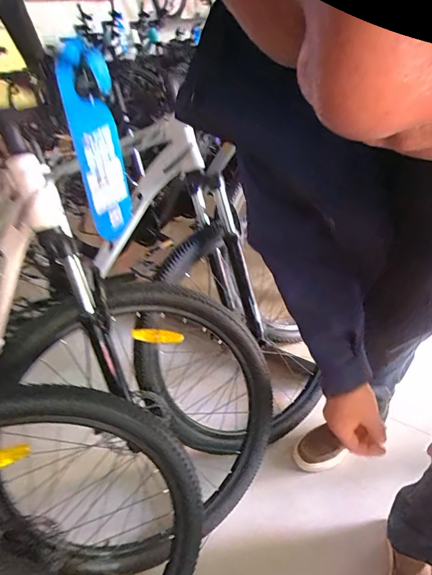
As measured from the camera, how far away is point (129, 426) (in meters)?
0.64

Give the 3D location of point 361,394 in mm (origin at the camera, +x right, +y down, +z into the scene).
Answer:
(220, 163, 575)

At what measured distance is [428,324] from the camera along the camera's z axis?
0.63 meters

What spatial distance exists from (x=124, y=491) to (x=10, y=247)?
1.830ft

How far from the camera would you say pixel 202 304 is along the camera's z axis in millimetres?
837

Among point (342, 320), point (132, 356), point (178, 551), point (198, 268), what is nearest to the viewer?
point (342, 320)

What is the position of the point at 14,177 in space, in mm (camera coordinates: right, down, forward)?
(-349, -190, 657)

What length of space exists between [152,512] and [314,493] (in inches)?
16.72

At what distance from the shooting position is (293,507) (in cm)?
97.8

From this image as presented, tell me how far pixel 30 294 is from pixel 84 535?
749 mm

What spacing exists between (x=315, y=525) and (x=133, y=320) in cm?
68.2

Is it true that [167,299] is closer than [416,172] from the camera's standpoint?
No

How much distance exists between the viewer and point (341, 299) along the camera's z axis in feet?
1.79

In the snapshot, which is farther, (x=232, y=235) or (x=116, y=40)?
(x=116, y=40)

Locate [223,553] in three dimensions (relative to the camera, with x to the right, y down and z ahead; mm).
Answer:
(19, 644, 918)

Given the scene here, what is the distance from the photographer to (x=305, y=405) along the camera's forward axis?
113.4 cm

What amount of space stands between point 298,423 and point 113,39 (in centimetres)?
252.7

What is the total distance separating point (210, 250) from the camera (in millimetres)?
945

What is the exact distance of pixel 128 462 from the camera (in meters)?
0.81

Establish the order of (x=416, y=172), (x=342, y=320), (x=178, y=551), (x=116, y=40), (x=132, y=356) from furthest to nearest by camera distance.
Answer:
1. (x=116, y=40)
2. (x=132, y=356)
3. (x=178, y=551)
4. (x=342, y=320)
5. (x=416, y=172)

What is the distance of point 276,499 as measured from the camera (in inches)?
39.18

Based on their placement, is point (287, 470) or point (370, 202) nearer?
point (370, 202)

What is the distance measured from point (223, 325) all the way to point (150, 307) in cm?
18.1
